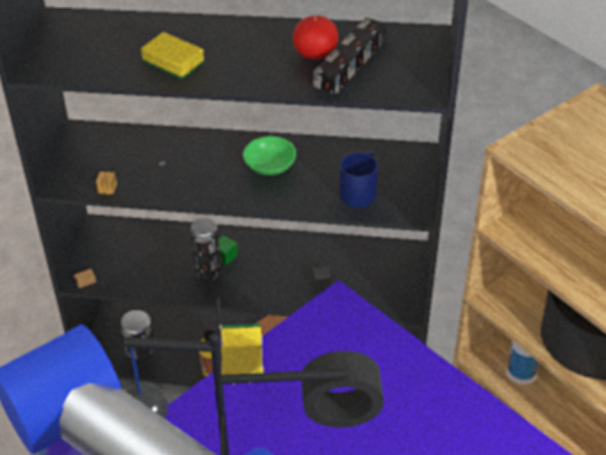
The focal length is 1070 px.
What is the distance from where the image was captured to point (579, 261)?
1.866 m

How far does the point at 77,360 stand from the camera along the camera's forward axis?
1037mm

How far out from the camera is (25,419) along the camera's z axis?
3.300 ft

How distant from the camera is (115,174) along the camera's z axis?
223.9 centimetres

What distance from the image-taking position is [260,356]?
1596 mm

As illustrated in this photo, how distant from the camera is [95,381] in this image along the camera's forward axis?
3.406 feet

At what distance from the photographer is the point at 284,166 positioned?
7.227 ft

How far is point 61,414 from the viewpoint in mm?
1024
